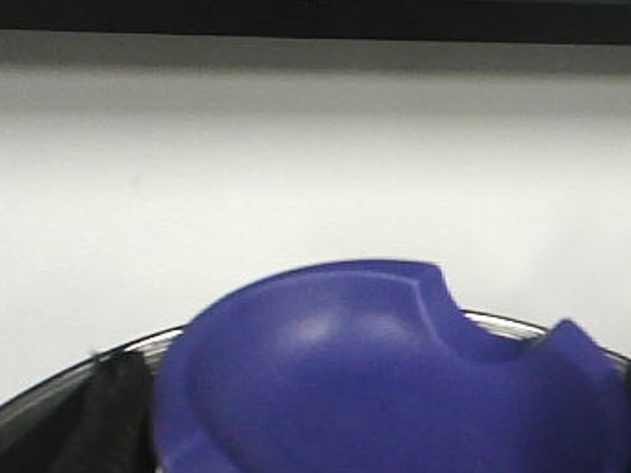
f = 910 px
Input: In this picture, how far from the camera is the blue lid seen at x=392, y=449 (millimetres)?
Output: 122
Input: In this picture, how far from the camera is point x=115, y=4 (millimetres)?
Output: 310
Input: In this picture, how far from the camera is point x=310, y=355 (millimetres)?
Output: 132
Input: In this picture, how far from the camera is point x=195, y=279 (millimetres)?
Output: 423
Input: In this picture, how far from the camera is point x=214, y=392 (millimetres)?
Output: 120
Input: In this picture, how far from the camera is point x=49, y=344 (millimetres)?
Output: 423
